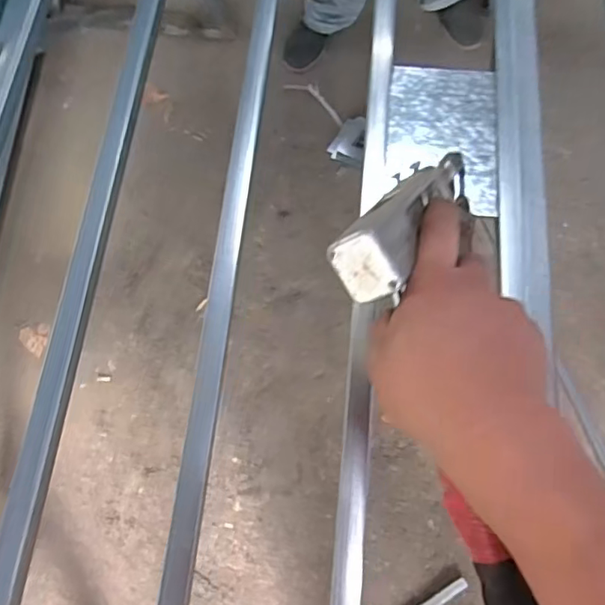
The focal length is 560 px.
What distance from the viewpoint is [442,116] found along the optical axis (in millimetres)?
531

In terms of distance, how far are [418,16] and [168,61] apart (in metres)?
0.73

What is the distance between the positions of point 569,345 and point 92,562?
3.869 feet

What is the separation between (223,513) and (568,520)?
108.5 centimetres

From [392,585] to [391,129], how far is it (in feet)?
3.19

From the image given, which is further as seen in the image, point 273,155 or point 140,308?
point 273,155

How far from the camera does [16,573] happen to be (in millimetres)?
401

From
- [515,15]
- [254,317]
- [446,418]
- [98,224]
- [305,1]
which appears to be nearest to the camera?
[446,418]

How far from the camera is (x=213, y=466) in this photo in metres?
1.25

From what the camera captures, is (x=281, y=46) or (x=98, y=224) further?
(x=281, y=46)

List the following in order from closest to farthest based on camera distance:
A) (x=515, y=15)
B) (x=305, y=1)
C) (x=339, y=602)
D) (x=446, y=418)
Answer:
(x=446, y=418) < (x=339, y=602) < (x=515, y=15) < (x=305, y=1)

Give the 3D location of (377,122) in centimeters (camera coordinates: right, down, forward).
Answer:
(7.1, -17.0, 53.2)

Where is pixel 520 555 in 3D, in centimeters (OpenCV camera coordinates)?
(9.7, 11.2, 25.1)

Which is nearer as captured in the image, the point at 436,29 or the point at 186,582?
the point at 186,582

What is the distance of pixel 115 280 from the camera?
56.30 inches

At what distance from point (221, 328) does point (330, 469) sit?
0.84 m

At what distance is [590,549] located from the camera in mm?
229

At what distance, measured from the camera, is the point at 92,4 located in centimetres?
167.4

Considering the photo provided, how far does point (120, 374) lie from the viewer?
1.32 meters

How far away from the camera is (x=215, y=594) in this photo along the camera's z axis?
1149 millimetres

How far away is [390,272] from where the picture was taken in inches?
11.96

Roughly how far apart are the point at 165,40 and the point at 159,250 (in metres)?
0.67

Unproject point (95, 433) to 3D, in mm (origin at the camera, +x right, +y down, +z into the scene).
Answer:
(-469, 296, 1278)
